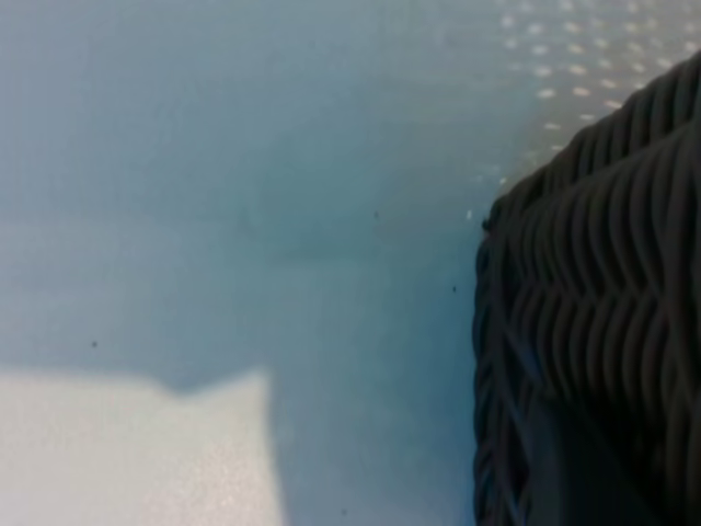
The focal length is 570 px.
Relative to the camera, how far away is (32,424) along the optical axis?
0.415 ft

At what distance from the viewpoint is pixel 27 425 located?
0.126 metres

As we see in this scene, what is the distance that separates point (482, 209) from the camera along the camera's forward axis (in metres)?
0.155

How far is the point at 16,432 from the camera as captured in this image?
0.126 m
